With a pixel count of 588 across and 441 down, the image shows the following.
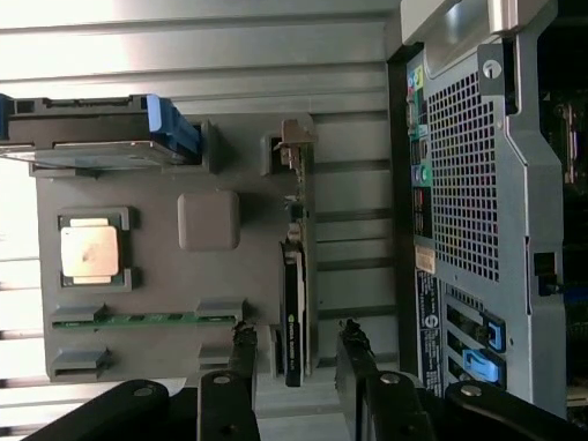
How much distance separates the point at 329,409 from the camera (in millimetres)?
380

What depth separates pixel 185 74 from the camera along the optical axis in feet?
1.164

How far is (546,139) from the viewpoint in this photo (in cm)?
35.8

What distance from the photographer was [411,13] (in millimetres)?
287

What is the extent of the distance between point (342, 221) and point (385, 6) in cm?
17.5

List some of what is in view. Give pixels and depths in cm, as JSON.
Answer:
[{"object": "gpu", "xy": [295, 293], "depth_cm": 28.9}]

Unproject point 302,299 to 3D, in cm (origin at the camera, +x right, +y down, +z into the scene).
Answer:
(0.5, 5.0, 28.9)

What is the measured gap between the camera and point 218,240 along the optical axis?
0.220 meters

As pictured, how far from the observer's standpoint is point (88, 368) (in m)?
0.338

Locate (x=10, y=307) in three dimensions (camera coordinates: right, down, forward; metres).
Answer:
(-0.229, 0.071, 0.359)

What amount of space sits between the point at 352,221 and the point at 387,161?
56mm

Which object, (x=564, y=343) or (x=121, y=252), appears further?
(x=121, y=252)

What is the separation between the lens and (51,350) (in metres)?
0.355

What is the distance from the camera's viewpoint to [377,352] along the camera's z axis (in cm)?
37.8

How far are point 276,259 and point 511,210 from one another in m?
0.191

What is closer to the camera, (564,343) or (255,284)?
(564,343)

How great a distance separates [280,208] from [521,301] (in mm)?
194

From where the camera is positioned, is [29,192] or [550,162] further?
[29,192]
